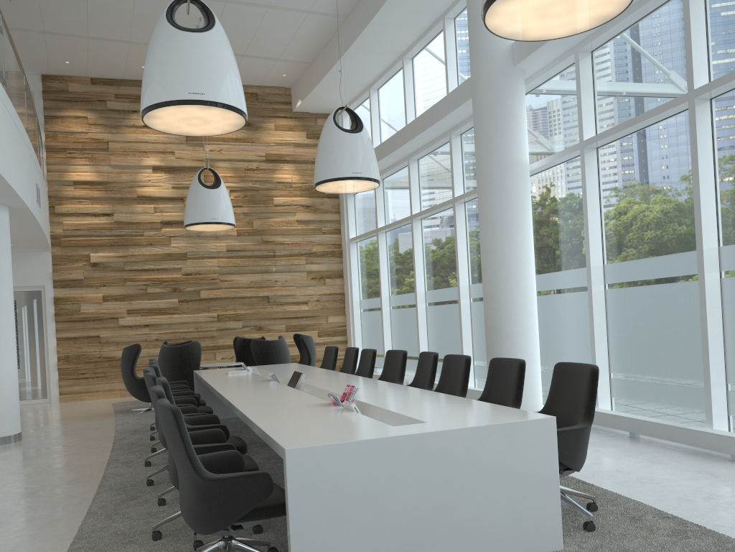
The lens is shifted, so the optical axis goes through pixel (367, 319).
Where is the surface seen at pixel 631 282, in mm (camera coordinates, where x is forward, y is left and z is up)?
(6772, -2814, 404)

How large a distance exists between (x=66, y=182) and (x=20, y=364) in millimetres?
3825

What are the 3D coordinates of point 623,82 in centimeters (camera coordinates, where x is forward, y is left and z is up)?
(673, -271, 251)

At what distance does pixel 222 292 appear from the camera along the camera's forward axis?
13.9 m

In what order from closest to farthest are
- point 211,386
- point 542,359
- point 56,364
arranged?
1. point 211,386
2. point 542,359
3. point 56,364

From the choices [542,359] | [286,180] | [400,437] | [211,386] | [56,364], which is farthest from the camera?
[286,180]

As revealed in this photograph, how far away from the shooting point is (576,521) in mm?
3918

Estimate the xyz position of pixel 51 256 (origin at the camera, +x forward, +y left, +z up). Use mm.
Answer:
(13011, 6463, 1305)

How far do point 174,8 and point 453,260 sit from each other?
6.34 meters

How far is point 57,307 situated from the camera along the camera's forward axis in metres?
13.0

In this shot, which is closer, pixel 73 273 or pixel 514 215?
pixel 514 215

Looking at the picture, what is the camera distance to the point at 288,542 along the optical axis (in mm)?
3019

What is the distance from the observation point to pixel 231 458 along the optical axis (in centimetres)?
360

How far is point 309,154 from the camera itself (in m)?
14.6

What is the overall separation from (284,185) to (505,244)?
25.9 feet

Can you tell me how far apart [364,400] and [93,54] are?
10833 millimetres

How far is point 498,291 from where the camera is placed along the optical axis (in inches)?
305

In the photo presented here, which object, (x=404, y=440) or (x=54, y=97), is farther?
(x=54, y=97)

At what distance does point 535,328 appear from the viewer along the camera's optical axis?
780 centimetres

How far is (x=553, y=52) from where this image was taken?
7.34 metres

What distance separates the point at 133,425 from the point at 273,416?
19.0ft

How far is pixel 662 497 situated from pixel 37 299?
12.4 m

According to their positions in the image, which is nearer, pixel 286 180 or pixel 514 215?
pixel 514 215
